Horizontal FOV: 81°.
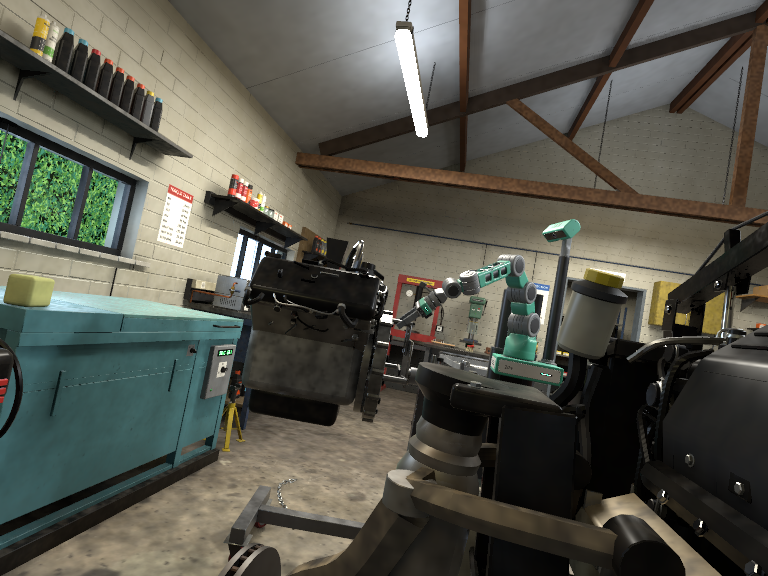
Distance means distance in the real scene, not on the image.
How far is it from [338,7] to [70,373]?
9.925 feet

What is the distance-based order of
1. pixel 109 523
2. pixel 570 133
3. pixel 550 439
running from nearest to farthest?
pixel 550 439, pixel 109 523, pixel 570 133

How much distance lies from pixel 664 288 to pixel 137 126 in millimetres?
6339

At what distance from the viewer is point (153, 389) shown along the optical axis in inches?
83.03

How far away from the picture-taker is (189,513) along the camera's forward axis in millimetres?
2080

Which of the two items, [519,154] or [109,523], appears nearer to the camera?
[109,523]

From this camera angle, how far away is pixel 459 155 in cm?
665.7

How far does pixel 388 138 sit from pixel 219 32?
7.487 ft

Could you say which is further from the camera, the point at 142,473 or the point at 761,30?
the point at 761,30

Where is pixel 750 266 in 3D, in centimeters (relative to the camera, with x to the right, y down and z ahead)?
(107.6, -6.3, 132.2)

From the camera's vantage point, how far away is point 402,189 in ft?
23.202

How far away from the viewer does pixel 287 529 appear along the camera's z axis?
6.893 ft

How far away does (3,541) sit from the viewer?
1.501 m

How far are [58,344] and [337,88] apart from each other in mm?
3542

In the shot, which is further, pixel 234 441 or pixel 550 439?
pixel 234 441

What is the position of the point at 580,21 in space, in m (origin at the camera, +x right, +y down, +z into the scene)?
(1.809, -2.453, 4.144)

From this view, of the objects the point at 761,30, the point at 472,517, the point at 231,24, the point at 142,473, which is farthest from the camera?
the point at 761,30

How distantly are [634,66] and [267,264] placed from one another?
5437 mm

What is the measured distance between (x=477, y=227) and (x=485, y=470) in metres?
6.321

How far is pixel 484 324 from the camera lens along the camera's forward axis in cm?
667.1

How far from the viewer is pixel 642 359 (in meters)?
0.800

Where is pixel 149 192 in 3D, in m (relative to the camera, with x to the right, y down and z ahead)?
(-1.597, -0.650, 3.067)

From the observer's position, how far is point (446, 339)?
6.742 m
